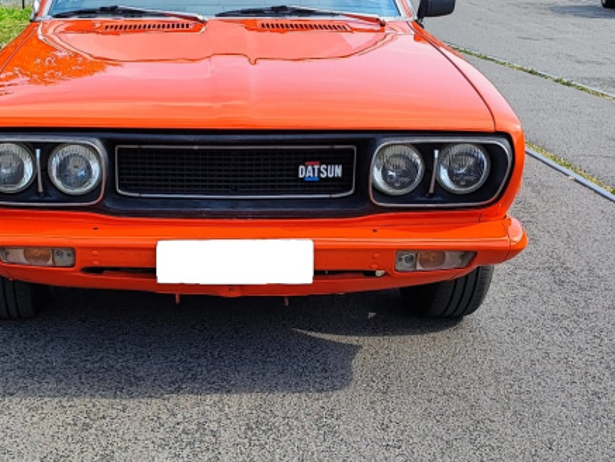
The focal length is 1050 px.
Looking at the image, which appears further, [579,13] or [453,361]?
[579,13]

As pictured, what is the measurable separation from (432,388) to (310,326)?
637mm

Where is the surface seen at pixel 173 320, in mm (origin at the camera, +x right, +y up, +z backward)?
(-510, -340, -3951)

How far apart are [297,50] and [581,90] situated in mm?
7270

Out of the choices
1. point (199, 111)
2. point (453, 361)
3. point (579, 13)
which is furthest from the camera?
point (579, 13)

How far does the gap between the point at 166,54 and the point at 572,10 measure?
767 inches

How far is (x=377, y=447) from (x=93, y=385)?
37.3 inches

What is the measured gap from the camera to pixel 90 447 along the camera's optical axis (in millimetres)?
2955

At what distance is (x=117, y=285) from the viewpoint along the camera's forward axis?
3231mm

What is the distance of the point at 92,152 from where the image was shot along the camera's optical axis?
10.2 feet

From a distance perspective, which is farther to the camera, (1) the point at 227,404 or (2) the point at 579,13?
(2) the point at 579,13

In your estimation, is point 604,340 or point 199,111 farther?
point 604,340

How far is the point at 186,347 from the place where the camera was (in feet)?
12.2

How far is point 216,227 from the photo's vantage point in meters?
3.14

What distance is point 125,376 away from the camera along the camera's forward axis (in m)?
3.44

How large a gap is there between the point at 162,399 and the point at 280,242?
0.64m

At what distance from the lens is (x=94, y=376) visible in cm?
342

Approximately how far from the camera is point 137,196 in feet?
10.5

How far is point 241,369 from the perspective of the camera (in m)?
3.55

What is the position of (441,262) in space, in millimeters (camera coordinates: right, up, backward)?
(411, -98, -3347)

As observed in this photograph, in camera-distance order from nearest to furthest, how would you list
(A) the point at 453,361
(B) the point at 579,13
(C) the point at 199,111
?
(C) the point at 199,111
(A) the point at 453,361
(B) the point at 579,13

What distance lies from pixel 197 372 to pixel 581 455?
1.22m

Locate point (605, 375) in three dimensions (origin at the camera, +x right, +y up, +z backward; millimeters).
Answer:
(996, -486, -3699)
